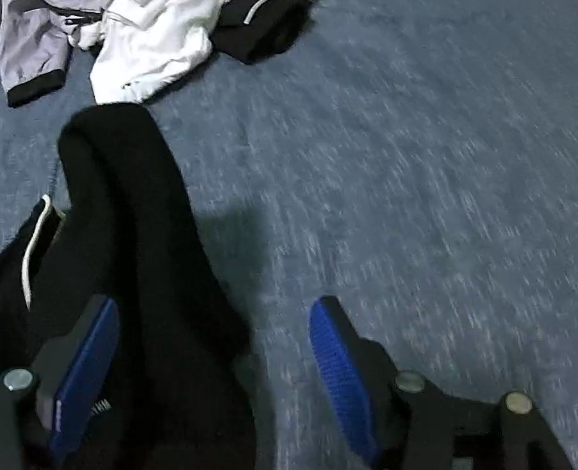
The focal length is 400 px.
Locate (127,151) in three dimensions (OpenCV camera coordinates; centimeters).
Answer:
(-9.3, -4.9, 21.2)

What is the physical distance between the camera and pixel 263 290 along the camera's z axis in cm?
28.0

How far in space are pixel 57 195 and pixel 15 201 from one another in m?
0.065

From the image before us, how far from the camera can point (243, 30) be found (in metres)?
0.418

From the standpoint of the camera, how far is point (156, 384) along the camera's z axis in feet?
0.629

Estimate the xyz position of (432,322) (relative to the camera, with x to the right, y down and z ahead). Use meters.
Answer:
(0.098, 0.059, 0.250)

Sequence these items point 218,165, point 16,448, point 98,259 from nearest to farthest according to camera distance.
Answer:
point 16,448 → point 98,259 → point 218,165

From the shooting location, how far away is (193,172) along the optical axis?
34.8cm

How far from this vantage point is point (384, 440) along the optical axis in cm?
6.9

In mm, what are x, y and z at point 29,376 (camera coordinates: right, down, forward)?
(-54, 32, 68)

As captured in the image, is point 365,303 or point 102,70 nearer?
point 365,303

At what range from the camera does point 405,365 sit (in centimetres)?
23.8

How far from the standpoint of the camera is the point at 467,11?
41.5 centimetres

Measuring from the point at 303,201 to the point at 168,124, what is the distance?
17.8 cm

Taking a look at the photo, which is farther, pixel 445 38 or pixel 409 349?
pixel 445 38

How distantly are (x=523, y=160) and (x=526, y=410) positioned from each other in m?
0.296

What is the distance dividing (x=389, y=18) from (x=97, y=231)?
1.409 ft

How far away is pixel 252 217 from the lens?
314 millimetres

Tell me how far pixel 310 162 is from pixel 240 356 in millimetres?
172

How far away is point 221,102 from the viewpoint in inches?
15.48

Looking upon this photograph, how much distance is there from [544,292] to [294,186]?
0.218 meters

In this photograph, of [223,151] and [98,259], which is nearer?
[98,259]

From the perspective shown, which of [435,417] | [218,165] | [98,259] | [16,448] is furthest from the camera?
[218,165]
